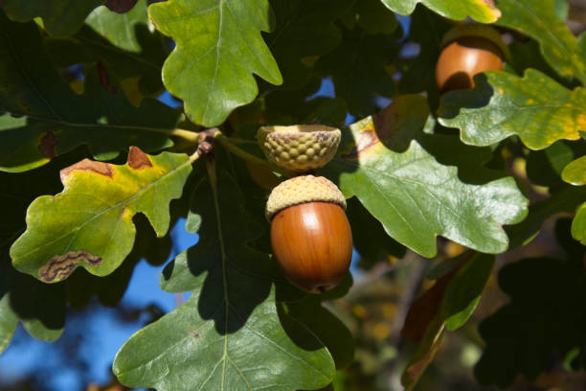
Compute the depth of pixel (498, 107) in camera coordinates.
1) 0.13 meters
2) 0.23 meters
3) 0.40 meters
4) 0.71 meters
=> 2) 0.23 meters
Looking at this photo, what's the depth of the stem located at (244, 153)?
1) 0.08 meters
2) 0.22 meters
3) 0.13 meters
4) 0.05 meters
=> 2) 0.22 meters
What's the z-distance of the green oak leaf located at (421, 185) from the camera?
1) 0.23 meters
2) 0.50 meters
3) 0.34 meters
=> 1) 0.23 meters
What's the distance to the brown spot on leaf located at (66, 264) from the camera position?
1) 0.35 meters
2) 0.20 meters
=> 2) 0.20 meters
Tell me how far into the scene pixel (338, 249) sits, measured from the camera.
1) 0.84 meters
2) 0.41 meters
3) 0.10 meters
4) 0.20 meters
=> 4) 0.20 meters
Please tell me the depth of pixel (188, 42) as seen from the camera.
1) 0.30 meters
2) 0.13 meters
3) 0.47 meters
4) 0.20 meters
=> 4) 0.20 meters
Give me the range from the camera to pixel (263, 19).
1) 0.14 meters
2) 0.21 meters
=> 2) 0.21 meters
